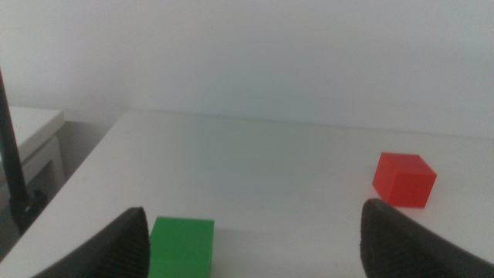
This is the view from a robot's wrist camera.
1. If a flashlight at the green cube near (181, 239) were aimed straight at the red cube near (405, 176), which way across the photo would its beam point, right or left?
right
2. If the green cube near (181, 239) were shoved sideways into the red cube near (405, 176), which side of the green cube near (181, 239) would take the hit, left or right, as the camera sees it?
right
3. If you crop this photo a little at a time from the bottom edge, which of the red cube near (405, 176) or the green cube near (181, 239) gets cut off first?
the green cube
